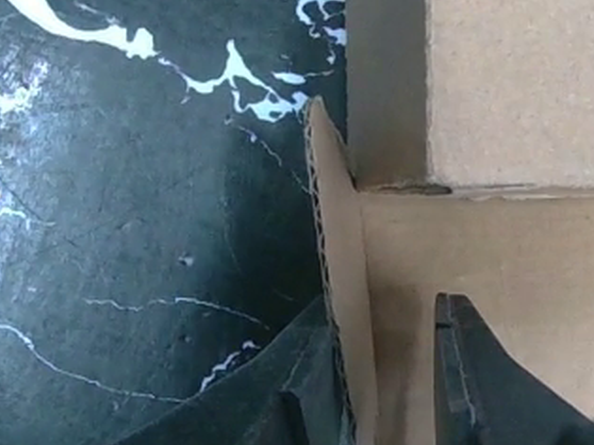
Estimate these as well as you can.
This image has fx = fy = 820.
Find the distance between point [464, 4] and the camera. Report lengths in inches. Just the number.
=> 4.4
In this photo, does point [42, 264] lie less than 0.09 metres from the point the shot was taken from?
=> no
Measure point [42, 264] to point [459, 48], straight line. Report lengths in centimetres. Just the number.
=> 9.5
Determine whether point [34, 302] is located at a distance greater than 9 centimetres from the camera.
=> yes
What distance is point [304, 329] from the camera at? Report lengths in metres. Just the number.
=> 0.124
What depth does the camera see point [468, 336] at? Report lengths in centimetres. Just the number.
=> 11.5
